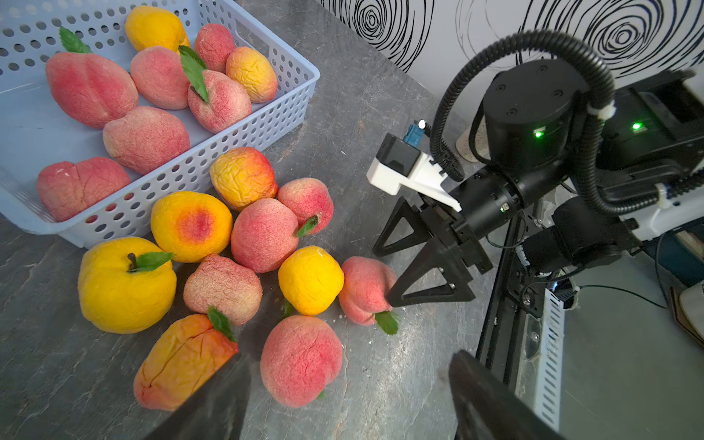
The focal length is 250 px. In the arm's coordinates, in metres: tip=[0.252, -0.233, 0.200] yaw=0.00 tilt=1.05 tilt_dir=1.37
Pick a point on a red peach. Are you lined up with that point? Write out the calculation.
Red peach: pixel (72, 187)
Spot straight below the gripper: (299, 372)
Gap right in the image: about -0.209 m
Gap up in the image: about 0.129 m
Image right, in the arm's axes = (cos(yaw), sin(yaw)) = (cos(0.00), sin(0.00)) = (1.000, 0.000)
Image up, in the arm's axes = (-sin(yaw), cos(yaw)) = (0.000, 1.000)
Move = gap right * image right + gap up * image up = -0.209 * (1.000, 0.000) + 0.129 * (0.000, 1.000) = (-0.209, 0.129) m
Goal = tip + move = (0.252, -0.233) + (-0.209, 0.129) = (0.043, -0.104) m
Distance to move = sqrt((-0.209)^2 + 0.129^2) = 0.246 m
Lined up (within 0.02 m)? 0.246 >= 0.02, so no
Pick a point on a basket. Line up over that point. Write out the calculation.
Basket: pixel (99, 223)
Spot straight below the gripper: (299, 372)
Gap right in the image: about -0.176 m
Gap up in the image: about 0.099 m
Image right, in the arm's axes = (cos(yaw), sin(yaw)) = (cos(0.00), sin(0.00)) = (1.000, 0.000)
Image up, in the arm's axes = (-sin(yaw), cos(yaw)) = (0.000, 1.000)
Move = gap right * image right + gap up * image up = -0.176 * (1.000, 0.000) + 0.099 * (0.000, 1.000) = (-0.176, 0.099) m
Goal = tip + move = (0.252, -0.233) + (-0.176, 0.099) = (0.076, -0.134) m
Distance to move = sqrt((-0.176)^2 + 0.099^2) = 0.202 m
Lined up before the move (within 0.02 m)? 0.202 >= 0.02, so no
